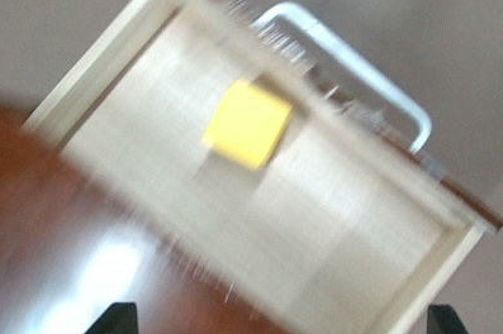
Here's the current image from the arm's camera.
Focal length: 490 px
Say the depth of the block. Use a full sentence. The camera depth at the block is 16.3 inches.
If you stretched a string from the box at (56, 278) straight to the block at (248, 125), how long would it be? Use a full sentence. Measured point to point, the box and the block are 7.1 inches apart.
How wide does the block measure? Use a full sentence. The span of the block from edge to edge is 2.3 inches.
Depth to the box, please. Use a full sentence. The box sits 12.9 inches from the camera.
